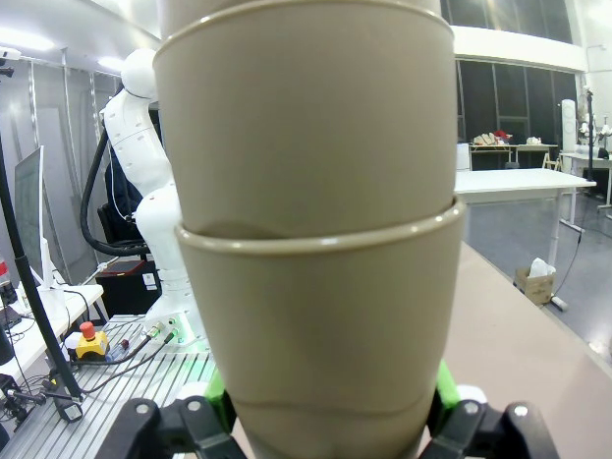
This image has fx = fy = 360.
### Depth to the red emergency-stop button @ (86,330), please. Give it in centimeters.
76.8 cm

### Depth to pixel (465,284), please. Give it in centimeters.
70.3 cm

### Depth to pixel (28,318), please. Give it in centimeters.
79.6 cm

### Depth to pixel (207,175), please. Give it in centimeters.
6.4 cm

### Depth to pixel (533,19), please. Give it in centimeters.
479.1 cm

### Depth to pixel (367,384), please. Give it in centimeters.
7.3 cm

